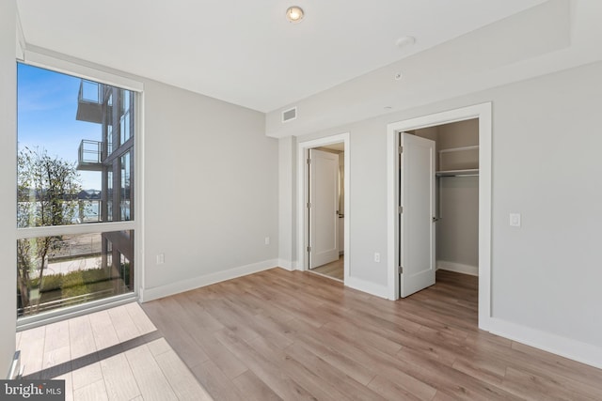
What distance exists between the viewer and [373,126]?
3494mm

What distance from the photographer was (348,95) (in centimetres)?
315

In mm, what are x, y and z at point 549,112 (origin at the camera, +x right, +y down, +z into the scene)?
(2163, -769, 2236)

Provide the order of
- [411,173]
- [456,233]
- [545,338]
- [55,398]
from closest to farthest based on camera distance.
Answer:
[55,398]
[545,338]
[411,173]
[456,233]

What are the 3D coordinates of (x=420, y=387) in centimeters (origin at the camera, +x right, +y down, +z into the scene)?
(85, 132, 182)

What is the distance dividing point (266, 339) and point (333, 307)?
98cm

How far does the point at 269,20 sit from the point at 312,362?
285cm

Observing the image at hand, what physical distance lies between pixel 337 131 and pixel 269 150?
1331 millimetres

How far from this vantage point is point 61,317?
2740 millimetres

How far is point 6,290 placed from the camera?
1.15 metres

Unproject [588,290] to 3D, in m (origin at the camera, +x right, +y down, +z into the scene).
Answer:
(2.32, 0.73, 2.08)

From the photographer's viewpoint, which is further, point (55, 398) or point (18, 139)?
point (18, 139)

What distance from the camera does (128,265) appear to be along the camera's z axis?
325 cm

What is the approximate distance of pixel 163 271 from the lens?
11.0 ft

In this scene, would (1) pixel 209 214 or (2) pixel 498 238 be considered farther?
(1) pixel 209 214

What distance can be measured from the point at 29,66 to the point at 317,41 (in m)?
2.86

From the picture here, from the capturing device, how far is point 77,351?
87.1 inches

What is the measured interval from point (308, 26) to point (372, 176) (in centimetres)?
197

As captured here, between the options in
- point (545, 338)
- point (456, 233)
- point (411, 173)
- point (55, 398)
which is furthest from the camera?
point (456, 233)

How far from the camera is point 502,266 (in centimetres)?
249

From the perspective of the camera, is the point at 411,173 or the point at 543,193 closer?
the point at 543,193

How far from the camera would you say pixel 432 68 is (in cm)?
246

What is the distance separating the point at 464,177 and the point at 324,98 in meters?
2.81
